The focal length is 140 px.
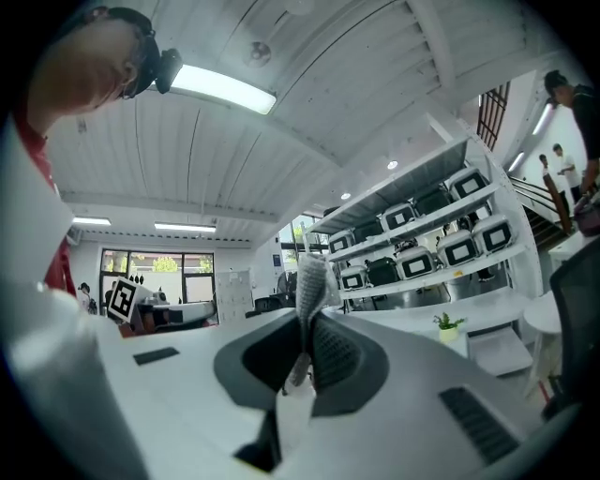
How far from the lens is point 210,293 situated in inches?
135.20

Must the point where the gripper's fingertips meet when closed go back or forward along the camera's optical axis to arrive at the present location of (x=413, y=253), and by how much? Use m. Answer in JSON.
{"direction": "forward", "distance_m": 0.914}

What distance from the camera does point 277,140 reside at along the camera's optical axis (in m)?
1.564

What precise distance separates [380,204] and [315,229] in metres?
0.833

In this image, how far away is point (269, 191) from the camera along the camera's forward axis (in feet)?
8.183

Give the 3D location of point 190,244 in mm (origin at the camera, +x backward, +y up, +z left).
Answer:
(-3402, -200, 3290)

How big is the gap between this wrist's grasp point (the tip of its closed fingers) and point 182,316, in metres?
0.211

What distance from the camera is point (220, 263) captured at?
3.735 metres

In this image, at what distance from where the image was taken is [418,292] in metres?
2.895

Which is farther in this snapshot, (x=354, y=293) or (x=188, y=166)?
(x=188, y=166)

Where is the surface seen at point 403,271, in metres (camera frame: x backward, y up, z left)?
(-1.059, -0.296, -0.850)

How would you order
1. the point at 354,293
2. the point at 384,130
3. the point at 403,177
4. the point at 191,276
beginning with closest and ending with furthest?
the point at 403,177 → the point at 354,293 → the point at 384,130 → the point at 191,276

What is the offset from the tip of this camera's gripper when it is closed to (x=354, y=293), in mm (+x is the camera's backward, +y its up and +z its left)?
(-1109, -472, -466)

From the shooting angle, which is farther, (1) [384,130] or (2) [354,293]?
(1) [384,130]

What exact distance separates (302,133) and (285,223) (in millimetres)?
2009

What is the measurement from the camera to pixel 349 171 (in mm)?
2009

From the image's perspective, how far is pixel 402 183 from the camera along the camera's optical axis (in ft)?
3.587

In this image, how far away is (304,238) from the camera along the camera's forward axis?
1.797 metres

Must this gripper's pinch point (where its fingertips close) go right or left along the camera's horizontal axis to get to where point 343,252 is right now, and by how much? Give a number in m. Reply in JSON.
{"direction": "right", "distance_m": 0.382}

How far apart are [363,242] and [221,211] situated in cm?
260.2

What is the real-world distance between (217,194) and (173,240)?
246.7cm

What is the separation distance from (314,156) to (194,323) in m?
1.946

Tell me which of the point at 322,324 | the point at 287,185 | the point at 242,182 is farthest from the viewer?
the point at 287,185

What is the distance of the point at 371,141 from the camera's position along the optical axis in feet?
5.440

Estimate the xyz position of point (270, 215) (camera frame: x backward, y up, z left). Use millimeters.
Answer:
(-3269, 527, 825)

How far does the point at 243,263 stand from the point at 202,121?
3804 millimetres

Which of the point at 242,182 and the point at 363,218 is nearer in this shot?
the point at 363,218
